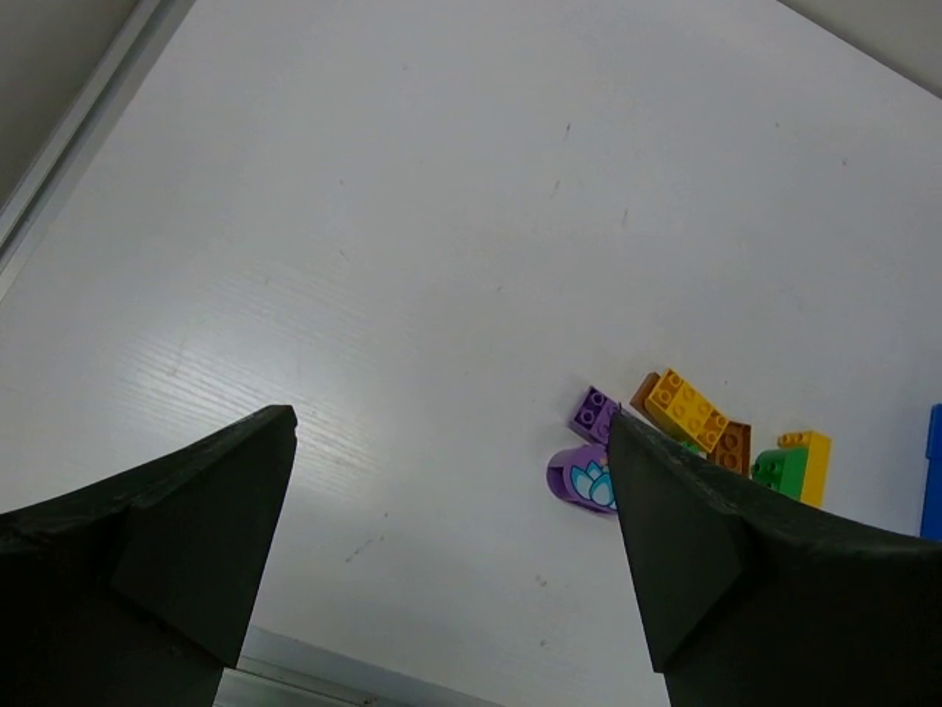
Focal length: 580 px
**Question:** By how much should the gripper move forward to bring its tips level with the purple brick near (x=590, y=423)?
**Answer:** Approx. 0.145 metres.

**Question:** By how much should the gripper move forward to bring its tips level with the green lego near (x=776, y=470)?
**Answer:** Approx. 0.136 metres.

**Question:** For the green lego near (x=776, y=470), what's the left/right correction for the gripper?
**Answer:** Right 0.241 metres.

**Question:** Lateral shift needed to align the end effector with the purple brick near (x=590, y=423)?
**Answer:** Right 0.090 metres.

